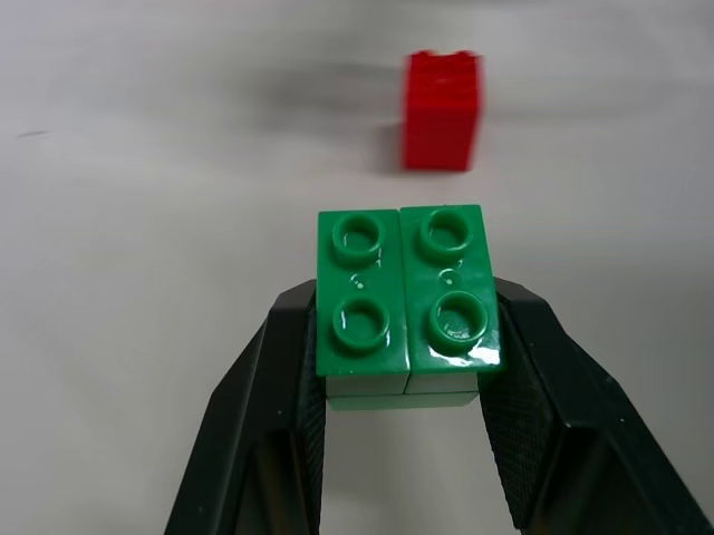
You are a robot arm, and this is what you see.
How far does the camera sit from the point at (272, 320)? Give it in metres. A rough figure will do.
It's 0.08 metres away.
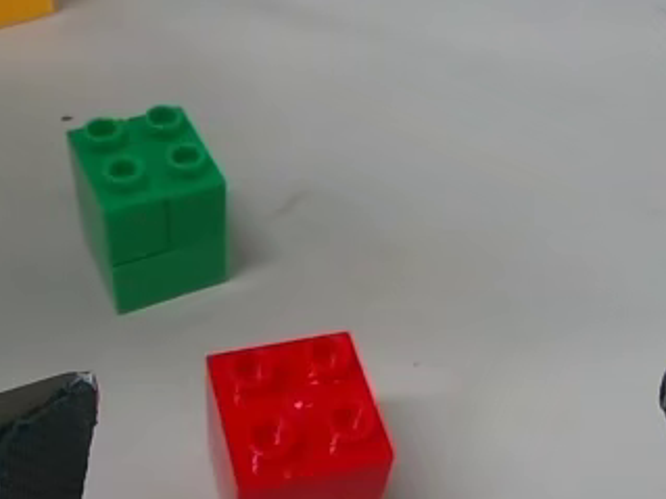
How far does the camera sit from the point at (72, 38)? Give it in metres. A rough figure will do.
It's 0.27 metres away.
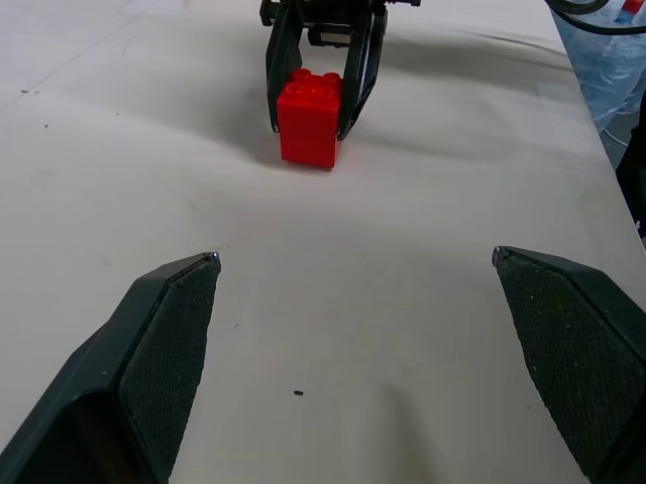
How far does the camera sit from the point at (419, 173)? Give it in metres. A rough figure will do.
It's 0.22 metres away.
